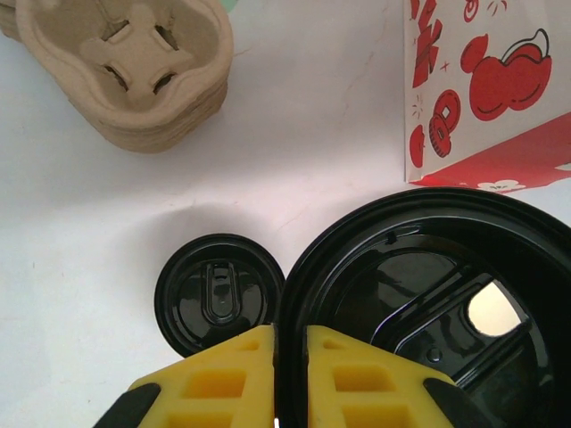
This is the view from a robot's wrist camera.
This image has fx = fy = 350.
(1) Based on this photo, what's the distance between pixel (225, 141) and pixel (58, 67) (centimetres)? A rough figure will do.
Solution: approximately 14 cm
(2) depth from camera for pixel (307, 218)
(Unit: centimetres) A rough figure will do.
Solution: approximately 32 cm
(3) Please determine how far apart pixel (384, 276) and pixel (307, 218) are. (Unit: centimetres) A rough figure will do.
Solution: approximately 21 cm
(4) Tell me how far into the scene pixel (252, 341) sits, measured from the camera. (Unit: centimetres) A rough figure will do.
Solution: approximately 8 cm
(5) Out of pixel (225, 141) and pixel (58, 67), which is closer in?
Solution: pixel (58, 67)
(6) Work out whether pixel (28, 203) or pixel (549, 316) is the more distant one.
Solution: pixel (28, 203)
